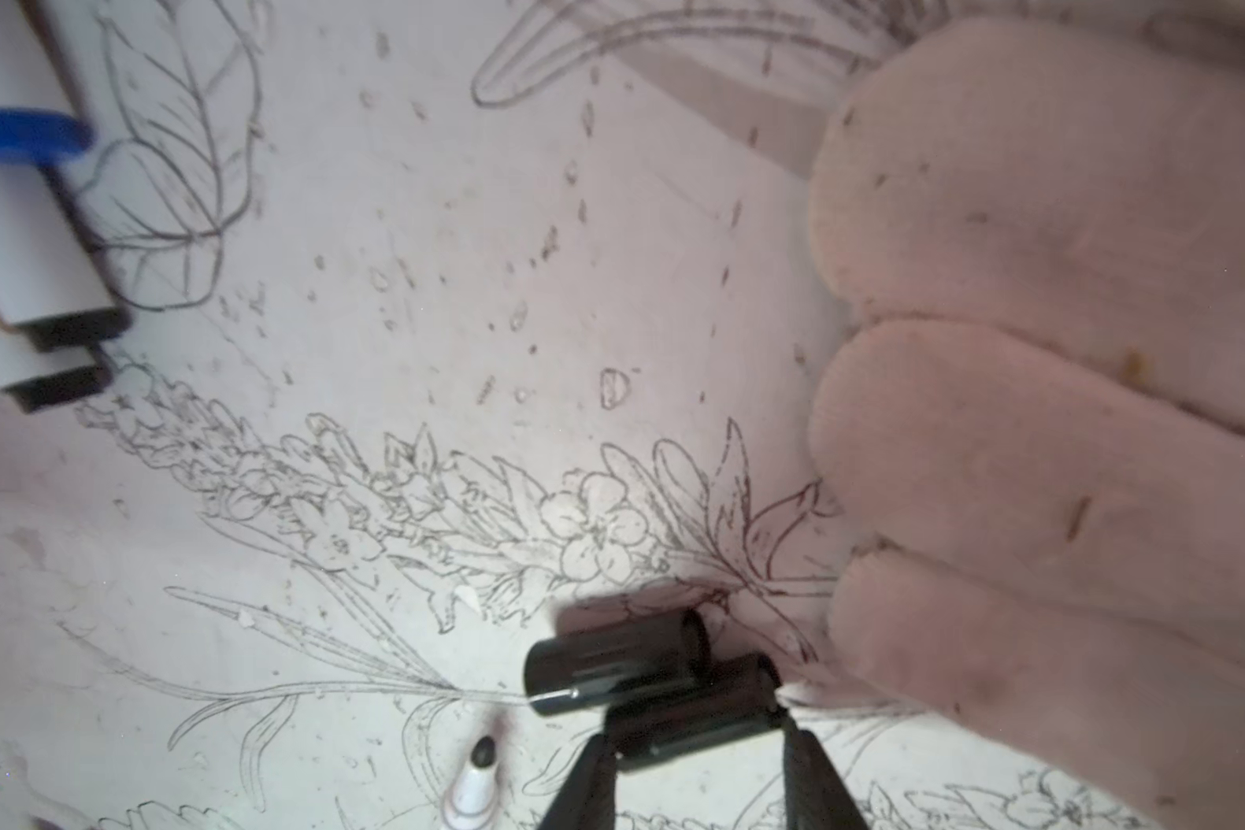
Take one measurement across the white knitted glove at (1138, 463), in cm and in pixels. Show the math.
Real span ~ 9.4 cm
Edge pixels: (1138, 45), (1138, 805)
Span in pixels = 805 - 45 = 760 px
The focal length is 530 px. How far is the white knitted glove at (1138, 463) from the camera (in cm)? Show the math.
Distance = focal length * real span / span in pixels = 530 * 9.4 / 760 = 6.6 cm
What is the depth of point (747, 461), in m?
0.09
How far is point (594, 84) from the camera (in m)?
0.07
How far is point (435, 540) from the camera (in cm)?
10.9
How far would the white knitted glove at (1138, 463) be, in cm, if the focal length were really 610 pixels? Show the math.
Distance = focal length * real span / span in pixels = 610 * 9.4 / 760 = 7.5 cm
